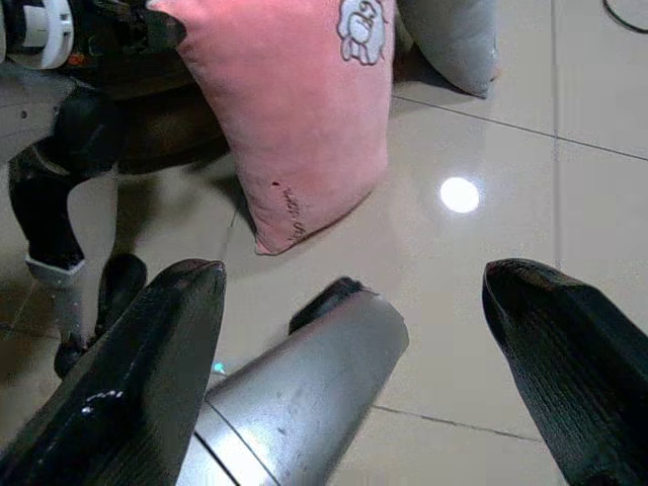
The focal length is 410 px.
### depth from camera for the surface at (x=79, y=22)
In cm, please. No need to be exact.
28 centimeters.

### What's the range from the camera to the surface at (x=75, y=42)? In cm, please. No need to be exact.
29 centimeters.

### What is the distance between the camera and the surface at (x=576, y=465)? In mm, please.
71 millimeters.

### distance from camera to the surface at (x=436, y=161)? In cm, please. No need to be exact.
76 centimeters.

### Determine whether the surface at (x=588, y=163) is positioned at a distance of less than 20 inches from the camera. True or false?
False.

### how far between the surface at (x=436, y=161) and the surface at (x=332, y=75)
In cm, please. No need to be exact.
38 centimeters.

